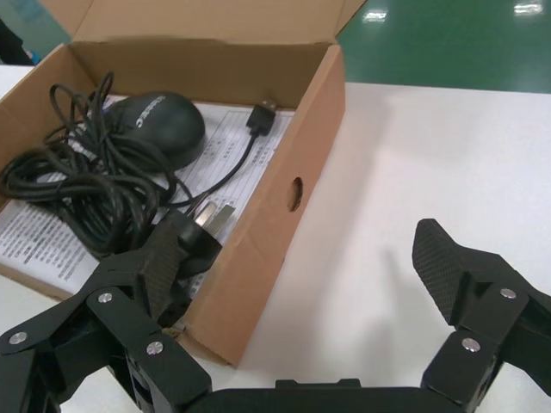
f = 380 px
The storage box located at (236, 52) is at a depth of 23.7 centimeters.
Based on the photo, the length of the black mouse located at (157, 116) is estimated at 6.0 centimeters.
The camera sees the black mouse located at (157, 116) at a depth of 23.0 centimeters.
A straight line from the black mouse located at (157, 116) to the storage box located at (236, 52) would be 6.4 centimeters long.
